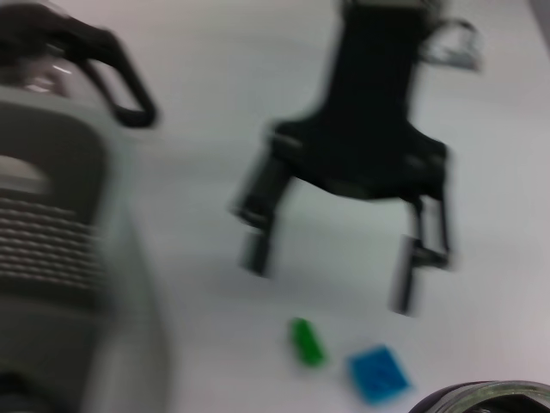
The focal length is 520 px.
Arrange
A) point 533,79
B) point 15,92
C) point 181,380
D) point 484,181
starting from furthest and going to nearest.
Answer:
point 533,79, point 484,181, point 181,380, point 15,92

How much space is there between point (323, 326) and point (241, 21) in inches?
15.58

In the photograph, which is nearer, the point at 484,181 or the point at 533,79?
the point at 484,181

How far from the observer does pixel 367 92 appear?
0.266 m

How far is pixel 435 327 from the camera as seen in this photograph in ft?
1.264

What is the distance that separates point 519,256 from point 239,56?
35.0 centimetres

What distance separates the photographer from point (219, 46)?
0.592 m

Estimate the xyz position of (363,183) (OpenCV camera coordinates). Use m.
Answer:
(0.045, -0.013, 0.253)

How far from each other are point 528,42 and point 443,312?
1.243ft

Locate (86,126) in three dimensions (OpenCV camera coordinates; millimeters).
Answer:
(-81, -37, 235)

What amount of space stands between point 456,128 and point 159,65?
317 millimetres

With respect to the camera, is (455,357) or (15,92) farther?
(455,357)

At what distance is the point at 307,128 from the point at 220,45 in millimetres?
367

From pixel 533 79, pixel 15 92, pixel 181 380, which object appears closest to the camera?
pixel 15 92

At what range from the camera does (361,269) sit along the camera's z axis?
0.414 meters

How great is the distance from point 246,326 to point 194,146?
191 mm

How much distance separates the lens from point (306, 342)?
361 millimetres

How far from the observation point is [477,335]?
1.253 feet

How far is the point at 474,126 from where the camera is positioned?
51.7 centimetres

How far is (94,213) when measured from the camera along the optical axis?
0.966ft

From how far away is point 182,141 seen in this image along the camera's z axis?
49.9 centimetres

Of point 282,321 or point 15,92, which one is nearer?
point 15,92

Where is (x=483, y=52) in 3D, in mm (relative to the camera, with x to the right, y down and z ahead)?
(238, -175, 589)
